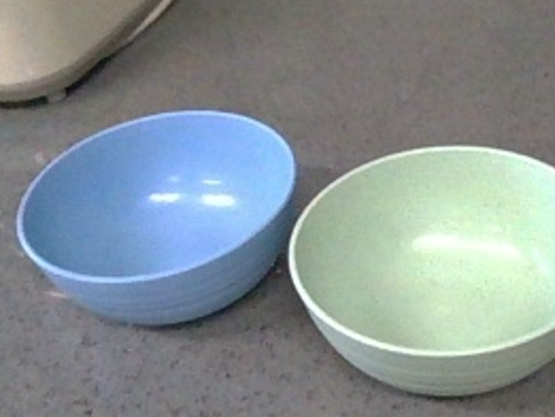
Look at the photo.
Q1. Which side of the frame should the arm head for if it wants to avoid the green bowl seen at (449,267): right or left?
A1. Left

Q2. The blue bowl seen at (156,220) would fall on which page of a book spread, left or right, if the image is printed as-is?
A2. Left

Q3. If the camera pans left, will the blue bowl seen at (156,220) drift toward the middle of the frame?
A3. Yes

